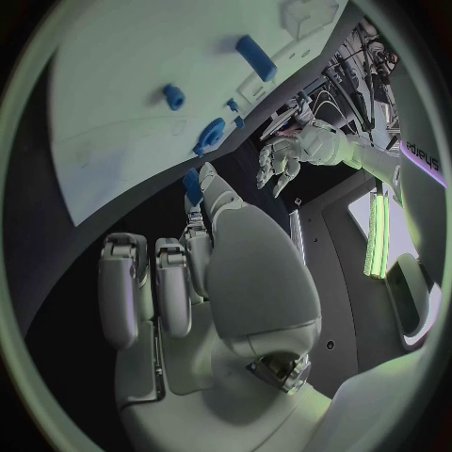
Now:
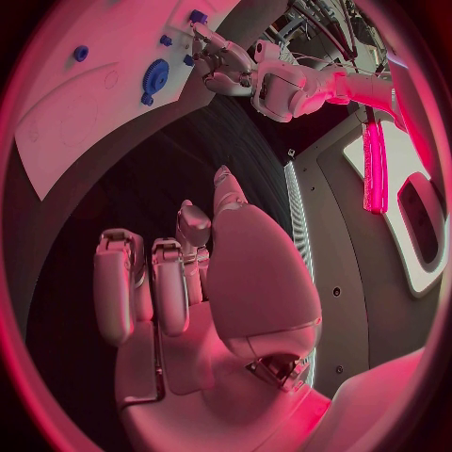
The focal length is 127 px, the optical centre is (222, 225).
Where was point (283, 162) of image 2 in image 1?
[289, 209]
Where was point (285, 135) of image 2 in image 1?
[295, 184]
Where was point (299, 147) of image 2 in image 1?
[306, 197]
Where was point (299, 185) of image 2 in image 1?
[303, 235]
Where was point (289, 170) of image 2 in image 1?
[294, 218]
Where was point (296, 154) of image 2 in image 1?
[302, 204]
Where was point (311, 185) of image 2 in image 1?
[314, 236]
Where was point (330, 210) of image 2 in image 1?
[331, 264]
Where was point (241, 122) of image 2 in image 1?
[256, 166]
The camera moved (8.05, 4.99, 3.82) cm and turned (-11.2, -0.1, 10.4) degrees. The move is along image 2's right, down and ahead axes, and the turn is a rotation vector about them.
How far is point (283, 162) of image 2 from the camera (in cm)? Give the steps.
In image 1: (289, 209)
Lens distortion: too large to triangulate
Depth ≈ 277.6 cm
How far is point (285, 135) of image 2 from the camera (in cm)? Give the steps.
In image 1: (295, 184)
Lens distortion: too large to triangulate
Depth ≈ 236.0 cm
